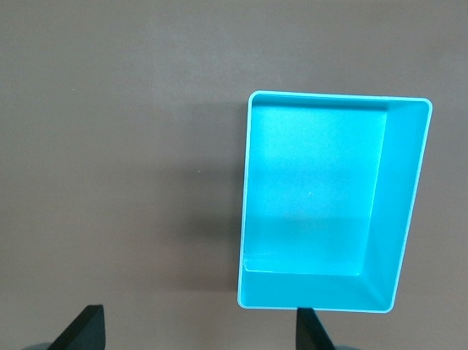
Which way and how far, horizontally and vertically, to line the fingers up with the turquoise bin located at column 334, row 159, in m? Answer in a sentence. Shift it 0.197 metres to the right and 0.077 metres up.
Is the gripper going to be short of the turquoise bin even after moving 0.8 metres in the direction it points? No.
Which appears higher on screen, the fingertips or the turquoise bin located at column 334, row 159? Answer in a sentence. In the photo, the turquoise bin located at column 334, row 159 appears higher than the fingertips.
